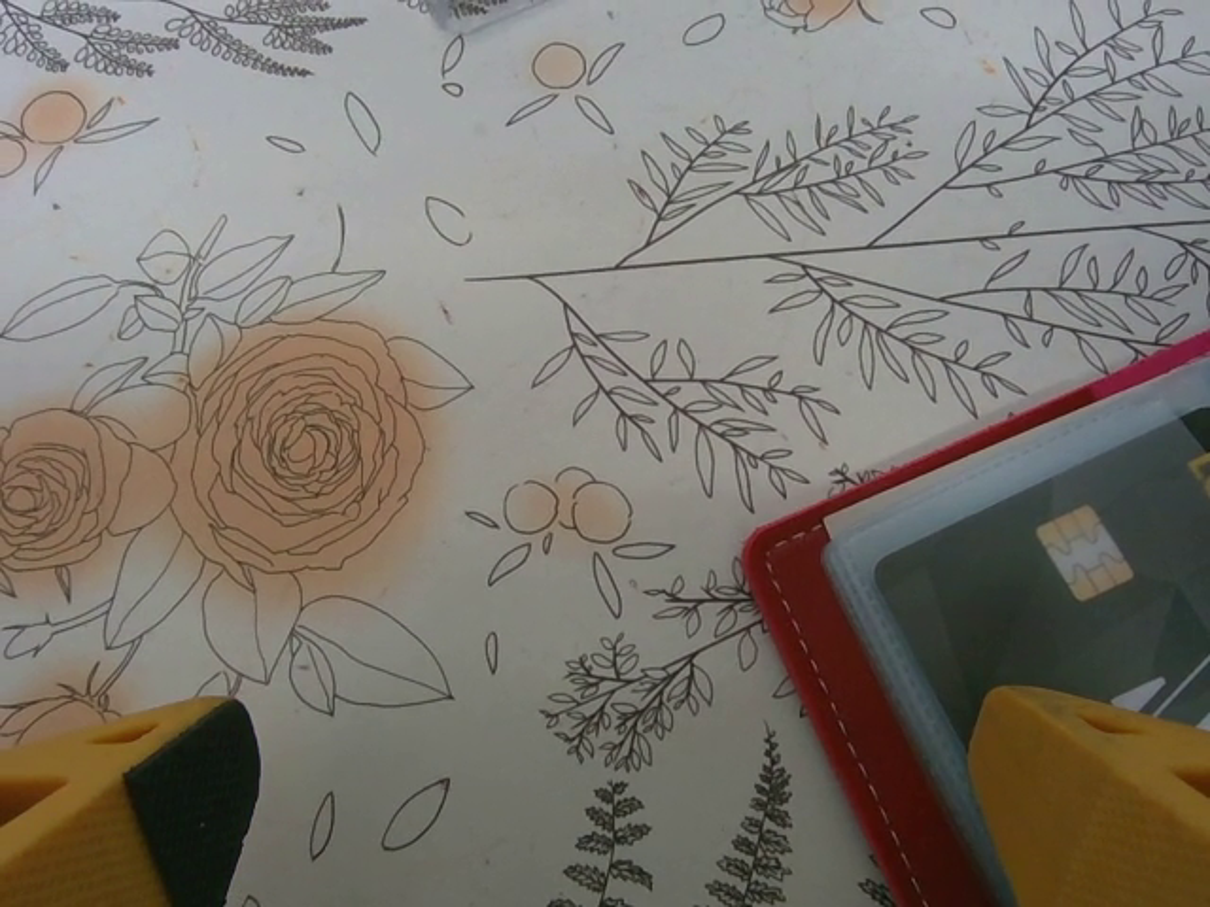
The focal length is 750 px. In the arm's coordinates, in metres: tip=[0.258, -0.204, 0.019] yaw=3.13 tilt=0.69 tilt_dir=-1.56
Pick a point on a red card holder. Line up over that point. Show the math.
Red card holder: at (921, 855)
Going straight down, the gripper lands at: (614, 720)
Gap right in the image ≈ 0.040 m
Gap up in the image ≈ -0.018 m
Image right, in the arm's axes = (cos(yaw), sin(yaw)) = (cos(3.13), sin(3.13)) = (-1.000, 0.012)
Image up, in the arm's axes = (-sin(yaw), cos(yaw)) = (-0.012, -1.000)
Move = gap right · image right + gap up · image up = 0.040 · (-1.000, 0.012) + (-0.018) · (-0.012, -1.000) = (-0.040, 0.018) m
New position = tip + move = (0.258, -0.204) + (-0.040, 0.018) = (0.218, -0.186) m
Distance to move = √((-0.040)² + 0.018²) = 0.044 m
Already lined up (within 0.02 m)? 0.044 ≥ 0.02, so no
